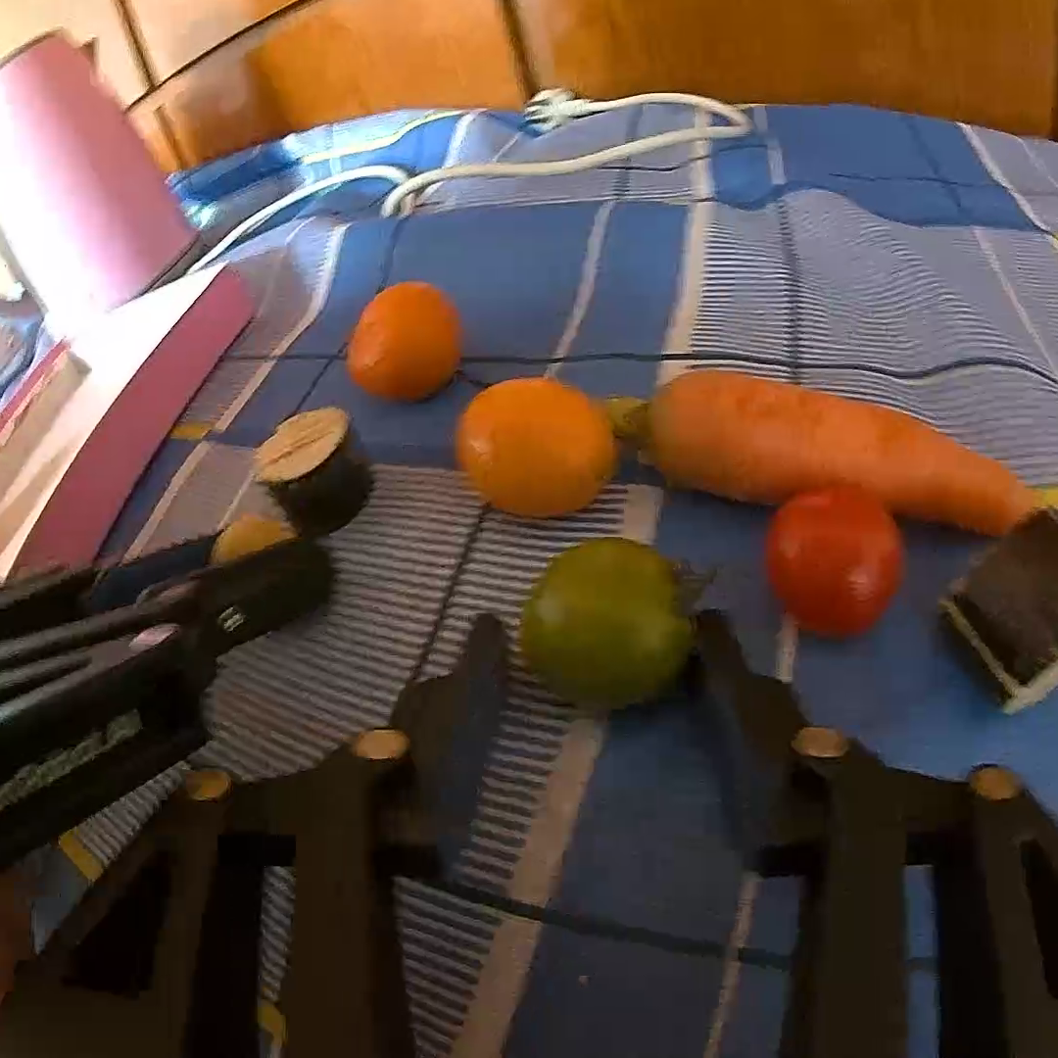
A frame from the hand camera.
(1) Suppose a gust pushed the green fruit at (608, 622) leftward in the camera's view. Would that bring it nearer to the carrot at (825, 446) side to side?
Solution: no
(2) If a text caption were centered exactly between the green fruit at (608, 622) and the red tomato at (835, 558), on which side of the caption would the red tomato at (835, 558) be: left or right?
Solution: right
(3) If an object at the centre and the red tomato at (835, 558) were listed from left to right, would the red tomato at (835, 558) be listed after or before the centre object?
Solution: after
